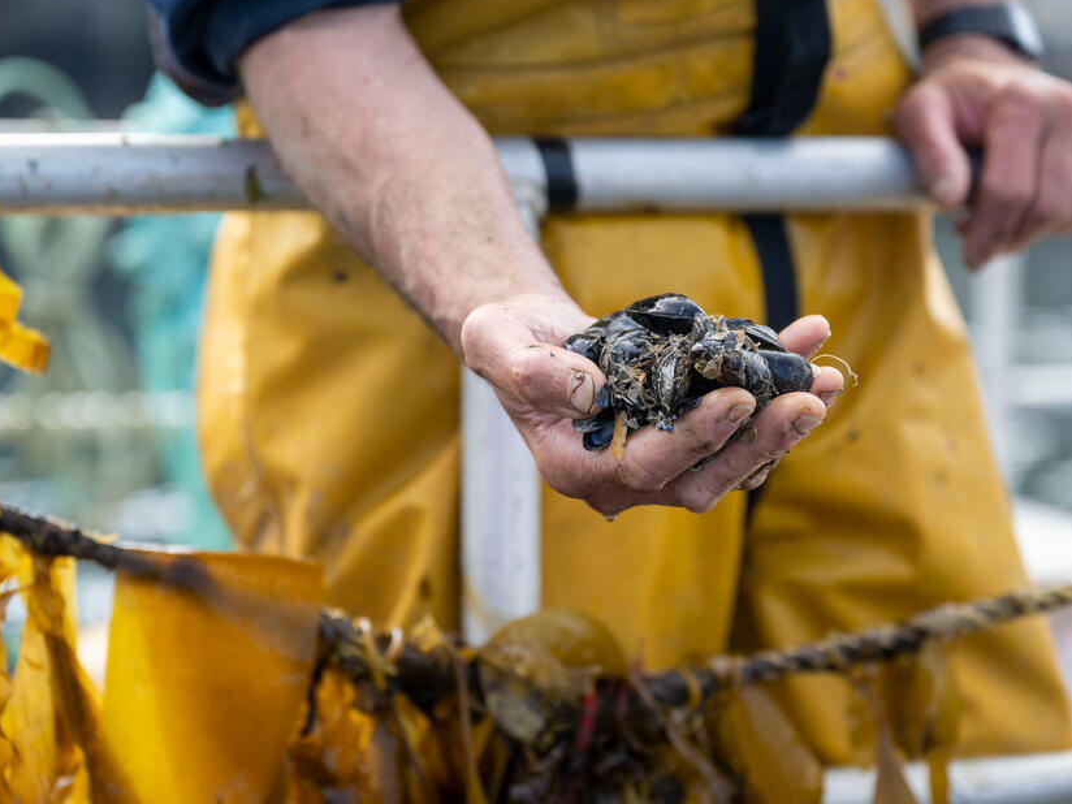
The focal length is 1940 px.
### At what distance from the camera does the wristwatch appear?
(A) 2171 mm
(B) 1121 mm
(B) 1121 mm

